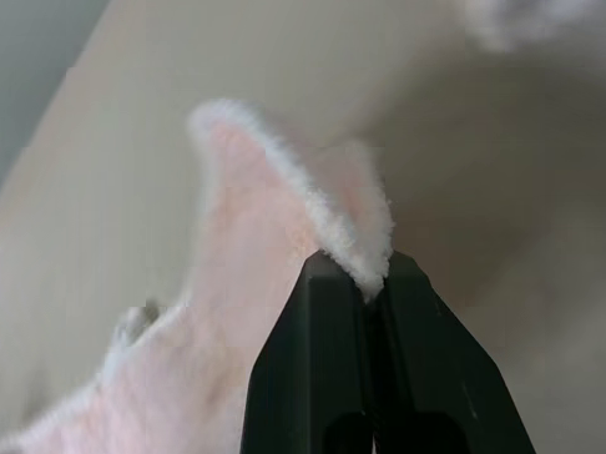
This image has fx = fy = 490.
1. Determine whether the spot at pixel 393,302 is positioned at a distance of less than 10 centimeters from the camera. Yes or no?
yes
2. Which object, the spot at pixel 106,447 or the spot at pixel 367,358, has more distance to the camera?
the spot at pixel 106,447
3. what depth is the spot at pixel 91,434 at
23.9 centimeters
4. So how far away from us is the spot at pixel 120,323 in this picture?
27.0 centimeters
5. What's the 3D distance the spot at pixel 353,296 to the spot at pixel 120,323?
22.7 centimeters
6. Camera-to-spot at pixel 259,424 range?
6.1 centimeters
